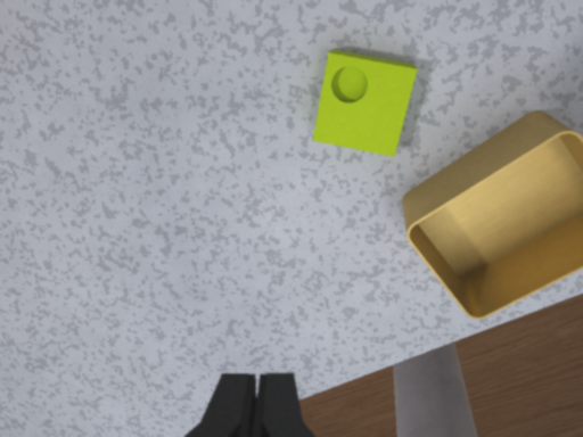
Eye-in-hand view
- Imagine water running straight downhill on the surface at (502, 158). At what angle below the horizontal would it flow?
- 90 deg
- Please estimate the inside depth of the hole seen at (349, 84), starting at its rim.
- 10 mm
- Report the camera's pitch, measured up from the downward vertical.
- 25 deg
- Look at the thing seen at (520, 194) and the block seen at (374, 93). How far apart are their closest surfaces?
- 38 mm
